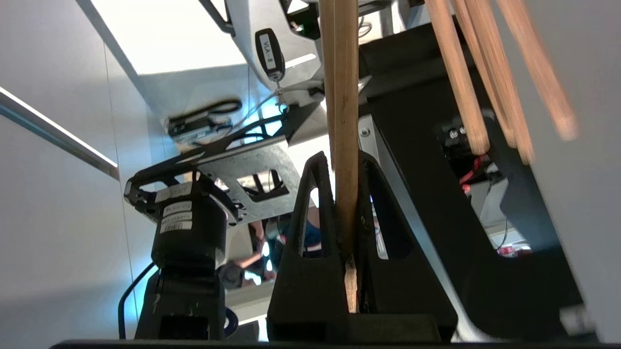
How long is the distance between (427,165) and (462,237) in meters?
0.070

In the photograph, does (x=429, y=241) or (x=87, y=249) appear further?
(x=87, y=249)

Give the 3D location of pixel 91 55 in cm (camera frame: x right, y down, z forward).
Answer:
(-47.5, -27.2, 68.8)

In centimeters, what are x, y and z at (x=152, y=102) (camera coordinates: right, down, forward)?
(-57.1, -28.0, 115.0)

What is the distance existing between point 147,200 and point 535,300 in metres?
0.404

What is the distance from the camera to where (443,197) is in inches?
10.16

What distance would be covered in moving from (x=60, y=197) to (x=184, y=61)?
70.8 centimetres

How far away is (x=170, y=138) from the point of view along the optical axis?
1.339 m

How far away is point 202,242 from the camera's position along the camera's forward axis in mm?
361

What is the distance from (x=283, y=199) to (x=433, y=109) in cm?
22.0

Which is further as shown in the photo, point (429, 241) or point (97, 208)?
point (97, 208)

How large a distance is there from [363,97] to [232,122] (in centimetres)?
115.2

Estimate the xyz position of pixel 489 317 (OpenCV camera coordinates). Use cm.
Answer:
(11.9, 9.1, 20.7)

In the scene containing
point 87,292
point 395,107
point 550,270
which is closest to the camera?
point 550,270

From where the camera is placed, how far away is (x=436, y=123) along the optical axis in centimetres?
30.1

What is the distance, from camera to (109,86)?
75.0 centimetres

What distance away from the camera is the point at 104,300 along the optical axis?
0.495 meters

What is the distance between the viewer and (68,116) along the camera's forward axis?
51.5 centimetres

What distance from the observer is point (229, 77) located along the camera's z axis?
3.751ft

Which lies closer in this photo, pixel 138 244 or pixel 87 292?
pixel 87 292

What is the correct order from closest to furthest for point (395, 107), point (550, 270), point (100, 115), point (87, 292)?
point (550, 270) → point (395, 107) → point (87, 292) → point (100, 115)

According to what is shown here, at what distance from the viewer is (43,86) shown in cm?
46.7
